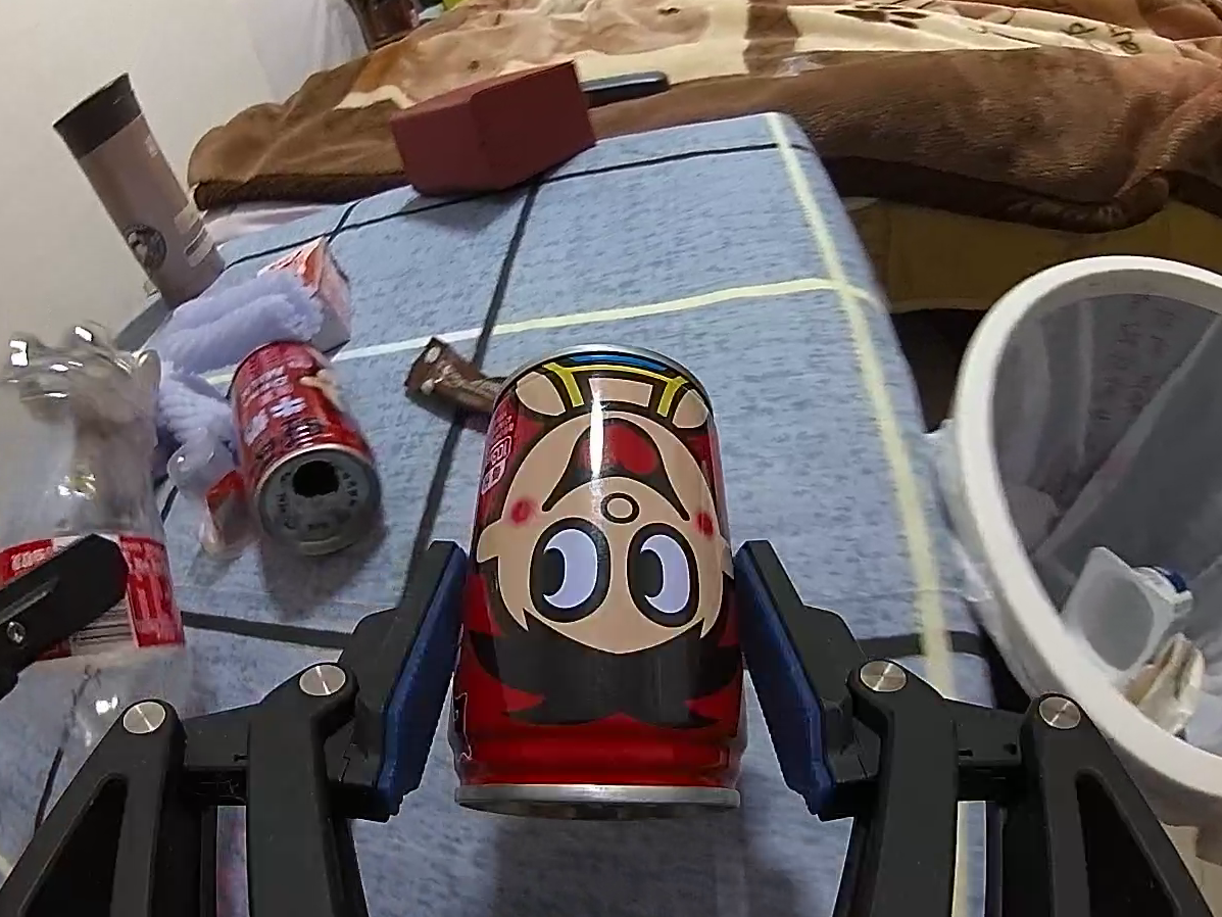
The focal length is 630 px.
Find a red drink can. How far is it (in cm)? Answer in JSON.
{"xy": [598, 681], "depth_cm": 8.1}
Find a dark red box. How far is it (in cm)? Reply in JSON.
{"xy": [496, 133], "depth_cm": 35.7}
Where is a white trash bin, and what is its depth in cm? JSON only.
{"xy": [1126, 441], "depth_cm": 25.0}
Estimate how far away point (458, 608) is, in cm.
10.1
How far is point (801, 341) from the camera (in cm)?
22.8
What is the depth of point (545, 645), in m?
0.085
